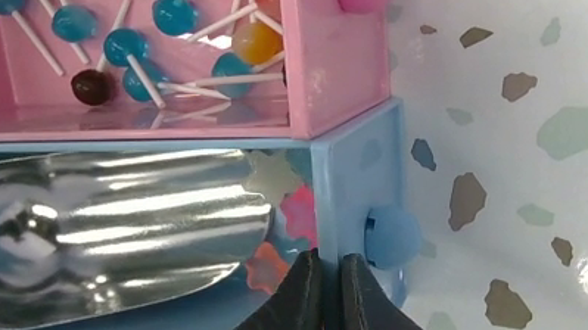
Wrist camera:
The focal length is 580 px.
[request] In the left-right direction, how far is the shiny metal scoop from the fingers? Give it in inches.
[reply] Left 3.6 inches.
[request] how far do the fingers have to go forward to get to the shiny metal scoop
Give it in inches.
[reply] 1.1 inches.
